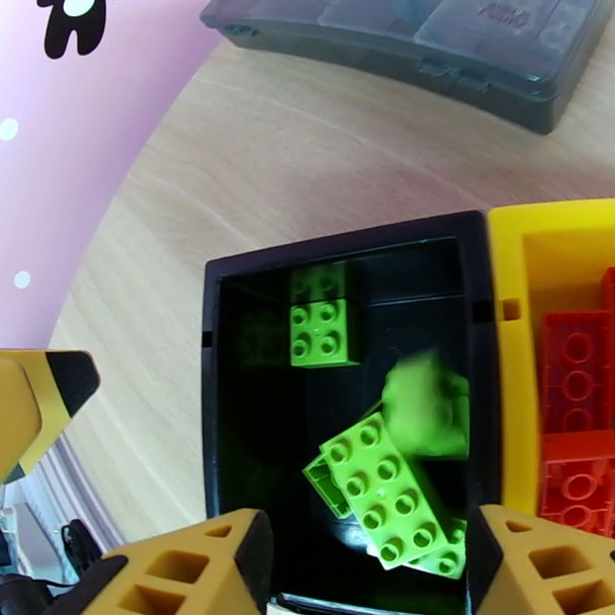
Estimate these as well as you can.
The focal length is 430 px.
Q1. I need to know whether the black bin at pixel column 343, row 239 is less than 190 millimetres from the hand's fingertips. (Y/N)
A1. Y.

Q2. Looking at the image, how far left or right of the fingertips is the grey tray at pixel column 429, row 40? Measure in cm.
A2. Estimate: 3.3 centimetres right.

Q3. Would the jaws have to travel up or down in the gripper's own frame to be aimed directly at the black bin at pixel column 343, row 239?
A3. Shift up.

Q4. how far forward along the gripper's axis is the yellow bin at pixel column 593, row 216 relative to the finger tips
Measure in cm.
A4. 6.6 centimetres in the pointing direction.

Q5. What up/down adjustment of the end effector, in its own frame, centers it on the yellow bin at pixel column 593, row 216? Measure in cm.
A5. Shift 5.9 centimetres up.

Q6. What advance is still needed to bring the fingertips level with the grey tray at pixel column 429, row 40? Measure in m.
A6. Around 0.165 metres forward.

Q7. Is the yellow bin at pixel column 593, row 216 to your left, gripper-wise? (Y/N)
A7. N.

